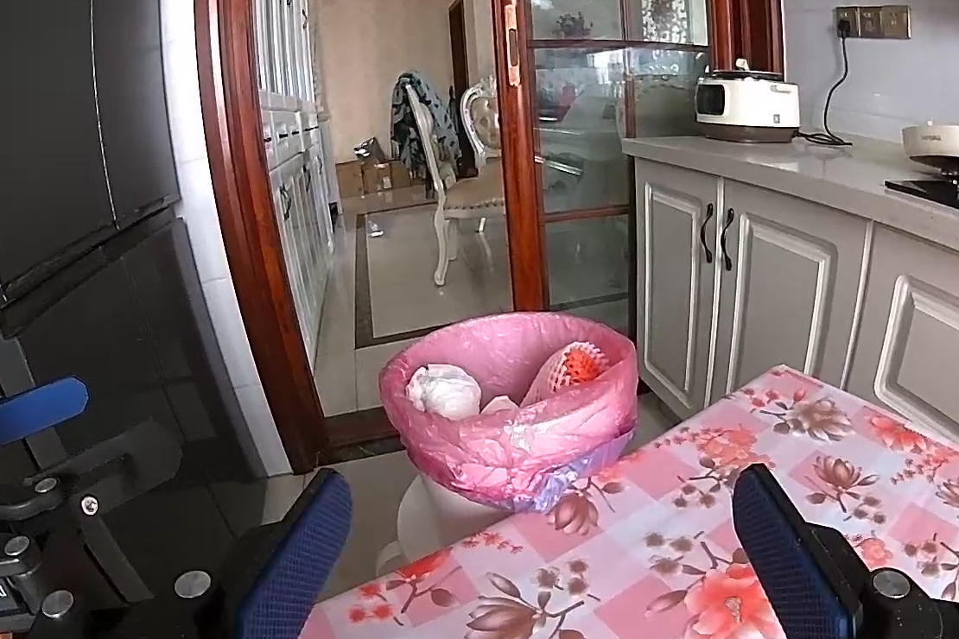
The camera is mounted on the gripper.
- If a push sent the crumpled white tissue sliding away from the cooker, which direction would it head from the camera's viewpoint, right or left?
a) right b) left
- b
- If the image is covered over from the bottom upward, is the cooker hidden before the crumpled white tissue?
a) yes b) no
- b
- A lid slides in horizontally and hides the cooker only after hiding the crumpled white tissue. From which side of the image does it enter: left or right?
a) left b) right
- a
